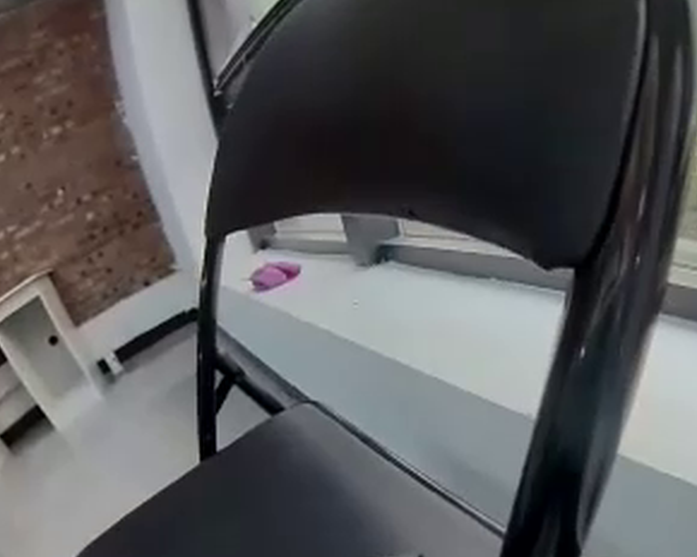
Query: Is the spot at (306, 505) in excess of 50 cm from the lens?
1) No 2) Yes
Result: 1
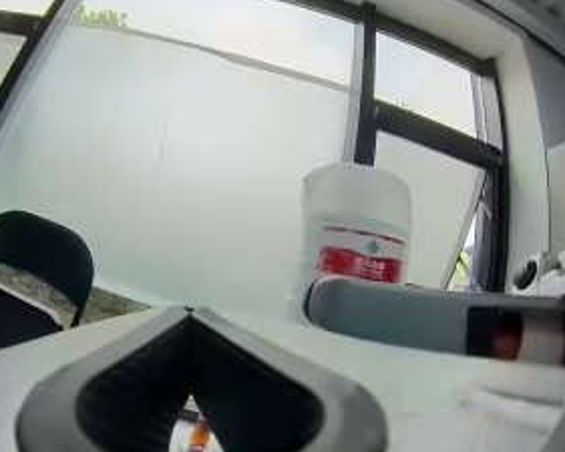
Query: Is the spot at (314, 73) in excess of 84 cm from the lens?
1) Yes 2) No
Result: 1
